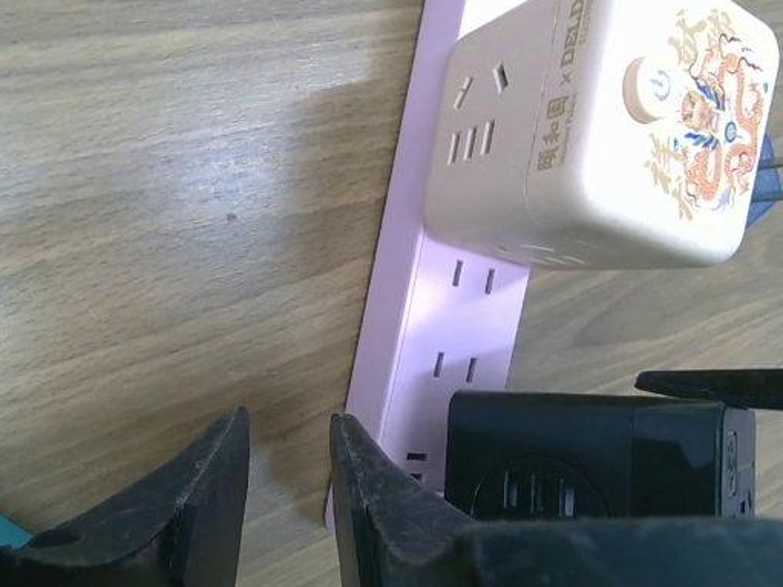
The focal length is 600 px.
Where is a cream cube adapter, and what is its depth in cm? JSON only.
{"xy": [602, 115], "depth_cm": 11.6}
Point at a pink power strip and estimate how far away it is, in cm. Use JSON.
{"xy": [439, 330], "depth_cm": 17.8}
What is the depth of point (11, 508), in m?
0.16
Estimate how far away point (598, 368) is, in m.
0.25
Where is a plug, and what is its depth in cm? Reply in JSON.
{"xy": [530, 455], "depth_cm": 14.5}
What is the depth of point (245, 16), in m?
0.17
